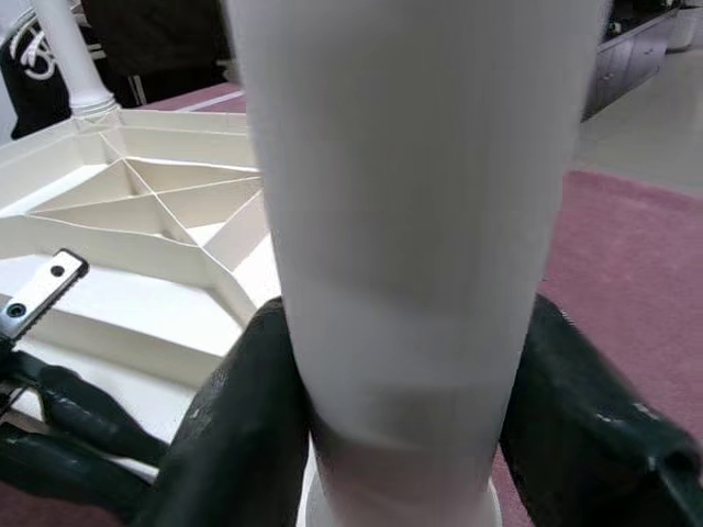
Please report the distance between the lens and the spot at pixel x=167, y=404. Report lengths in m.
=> around 0.210 m
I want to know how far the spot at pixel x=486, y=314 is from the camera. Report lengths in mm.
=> around 52 mm
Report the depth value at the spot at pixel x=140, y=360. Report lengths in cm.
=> around 22.3 cm
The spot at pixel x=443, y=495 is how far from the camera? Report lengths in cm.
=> around 7.0 cm
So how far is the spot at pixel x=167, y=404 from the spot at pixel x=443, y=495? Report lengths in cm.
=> around 17.7 cm
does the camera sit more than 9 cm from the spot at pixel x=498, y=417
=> no
